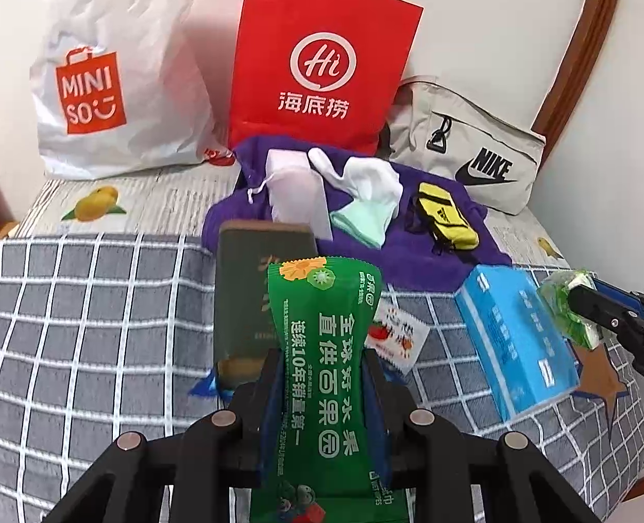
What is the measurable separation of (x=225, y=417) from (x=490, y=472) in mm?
73

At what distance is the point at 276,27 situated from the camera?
310 mm

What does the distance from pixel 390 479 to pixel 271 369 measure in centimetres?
5.4

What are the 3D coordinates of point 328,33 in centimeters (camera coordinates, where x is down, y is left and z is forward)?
(-28.8, -0.9, 32.3)

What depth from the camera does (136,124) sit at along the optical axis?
28.6cm

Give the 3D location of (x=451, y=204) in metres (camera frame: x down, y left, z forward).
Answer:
(-0.082, -0.182, 0.418)

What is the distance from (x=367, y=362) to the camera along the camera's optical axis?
4.23 inches

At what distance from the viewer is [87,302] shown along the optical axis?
0.718 feet

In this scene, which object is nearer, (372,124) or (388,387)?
(388,387)

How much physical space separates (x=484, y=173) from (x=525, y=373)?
0.37 meters

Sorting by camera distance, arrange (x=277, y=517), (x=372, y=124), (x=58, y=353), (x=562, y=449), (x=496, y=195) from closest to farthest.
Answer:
(x=277, y=517), (x=58, y=353), (x=562, y=449), (x=372, y=124), (x=496, y=195)

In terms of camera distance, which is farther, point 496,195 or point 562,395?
point 496,195

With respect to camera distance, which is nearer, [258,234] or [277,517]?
[277,517]

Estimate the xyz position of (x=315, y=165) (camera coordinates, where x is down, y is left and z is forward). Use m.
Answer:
(-0.120, 0.009, 0.381)

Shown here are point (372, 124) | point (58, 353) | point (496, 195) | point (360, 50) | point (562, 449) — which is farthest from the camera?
point (496, 195)

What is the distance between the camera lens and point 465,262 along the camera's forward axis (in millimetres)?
379

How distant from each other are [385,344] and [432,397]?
0.07 metres

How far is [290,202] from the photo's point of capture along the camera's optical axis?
315mm

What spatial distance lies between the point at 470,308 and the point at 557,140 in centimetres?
64.4

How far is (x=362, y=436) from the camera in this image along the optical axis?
9.7cm

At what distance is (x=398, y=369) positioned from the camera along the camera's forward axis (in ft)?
0.85

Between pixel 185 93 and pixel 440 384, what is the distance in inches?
16.35

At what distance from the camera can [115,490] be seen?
0.146 feet
